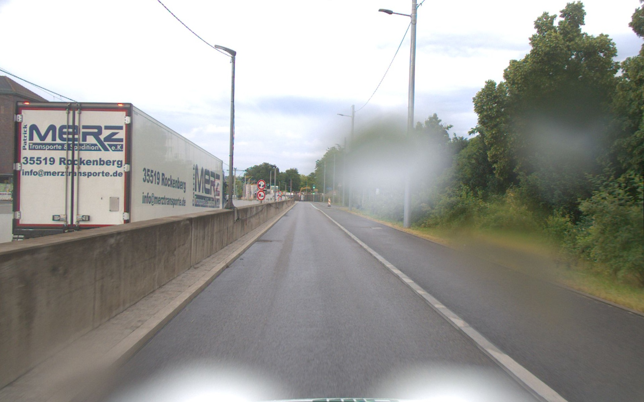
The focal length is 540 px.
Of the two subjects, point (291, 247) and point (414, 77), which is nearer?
point (291, 247)

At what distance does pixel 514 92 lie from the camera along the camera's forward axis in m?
24.7

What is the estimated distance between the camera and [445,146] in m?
37.5

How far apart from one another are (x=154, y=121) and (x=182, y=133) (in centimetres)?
311

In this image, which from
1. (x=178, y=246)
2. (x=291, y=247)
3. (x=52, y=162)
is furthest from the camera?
(x=291, y=247)

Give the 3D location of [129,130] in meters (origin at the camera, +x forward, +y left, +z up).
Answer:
(12.16, 4.44, 1.44)

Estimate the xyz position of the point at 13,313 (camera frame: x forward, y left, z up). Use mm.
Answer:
(3957, 2292, -805)

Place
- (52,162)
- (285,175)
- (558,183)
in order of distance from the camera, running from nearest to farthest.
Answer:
(52,162) < (558,183) < (285,175)

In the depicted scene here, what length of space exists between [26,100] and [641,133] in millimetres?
16943

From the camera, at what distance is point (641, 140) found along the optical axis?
16.9m

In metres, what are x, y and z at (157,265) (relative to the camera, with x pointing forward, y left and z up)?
(7.84, 2.46, -0.94)

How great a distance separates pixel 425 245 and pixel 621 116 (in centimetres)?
800

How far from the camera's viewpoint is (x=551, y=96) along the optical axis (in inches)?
970

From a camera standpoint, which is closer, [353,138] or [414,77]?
[414,77]

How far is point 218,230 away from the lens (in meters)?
13.5

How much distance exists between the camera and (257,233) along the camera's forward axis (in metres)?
19.4

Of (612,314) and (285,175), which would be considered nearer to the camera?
(612,314)

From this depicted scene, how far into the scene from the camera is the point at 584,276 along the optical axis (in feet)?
33.8

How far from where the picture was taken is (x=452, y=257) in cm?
1304

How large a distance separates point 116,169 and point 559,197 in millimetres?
14472

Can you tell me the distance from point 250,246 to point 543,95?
16352 millimetres

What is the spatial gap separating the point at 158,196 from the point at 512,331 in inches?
429

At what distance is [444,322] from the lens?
21.6 ft
